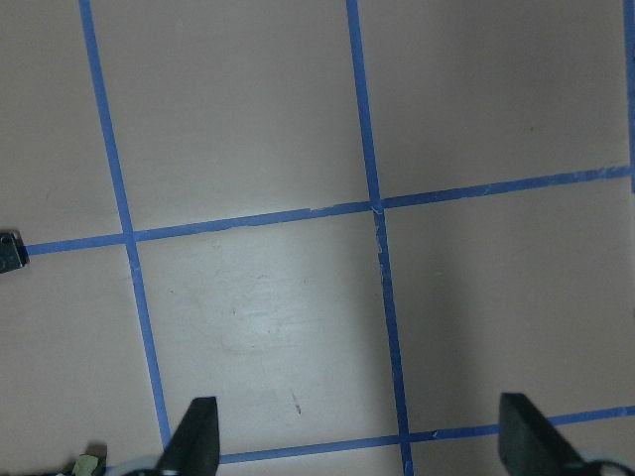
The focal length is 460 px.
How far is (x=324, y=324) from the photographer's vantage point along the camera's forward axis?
453 millimetres

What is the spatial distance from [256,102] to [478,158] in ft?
0.698

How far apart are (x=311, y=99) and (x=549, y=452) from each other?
1.197ft

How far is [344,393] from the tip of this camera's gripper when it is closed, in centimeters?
31.8

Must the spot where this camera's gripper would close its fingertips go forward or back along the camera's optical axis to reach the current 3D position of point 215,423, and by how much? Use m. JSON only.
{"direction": "back", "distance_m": 0.019}

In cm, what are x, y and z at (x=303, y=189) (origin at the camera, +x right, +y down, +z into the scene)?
(-1.8, -4.5, 43.5)

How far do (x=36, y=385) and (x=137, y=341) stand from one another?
11.7 cm

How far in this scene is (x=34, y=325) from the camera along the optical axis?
0.457 m

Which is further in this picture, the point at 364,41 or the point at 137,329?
the point at 137,329

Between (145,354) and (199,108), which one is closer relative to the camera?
(199,108)

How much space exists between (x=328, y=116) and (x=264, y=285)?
17.2 centimetres

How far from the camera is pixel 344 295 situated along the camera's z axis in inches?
17.65

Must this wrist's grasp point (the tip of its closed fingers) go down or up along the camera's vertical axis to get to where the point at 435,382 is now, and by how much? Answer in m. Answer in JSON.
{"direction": "down", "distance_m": 0.087}

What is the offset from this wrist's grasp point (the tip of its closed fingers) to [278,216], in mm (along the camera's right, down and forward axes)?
(-53, -78, 277)

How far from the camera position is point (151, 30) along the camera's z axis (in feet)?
1.366

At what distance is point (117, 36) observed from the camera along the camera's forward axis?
417 millimetres

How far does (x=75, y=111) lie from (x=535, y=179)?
434 millimetres

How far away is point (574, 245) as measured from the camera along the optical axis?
438mm

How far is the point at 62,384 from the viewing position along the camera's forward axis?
1.525 ft

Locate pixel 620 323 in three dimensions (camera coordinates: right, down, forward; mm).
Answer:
(292, 85, 448)

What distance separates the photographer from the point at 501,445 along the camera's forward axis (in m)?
0.144

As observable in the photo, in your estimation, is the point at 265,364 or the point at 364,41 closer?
the point at 364,41

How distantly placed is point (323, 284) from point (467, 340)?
0.153m

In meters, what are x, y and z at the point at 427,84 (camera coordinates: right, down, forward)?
(0.096, -0.140, 0.420)

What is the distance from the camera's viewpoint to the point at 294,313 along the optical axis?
1.481 feet
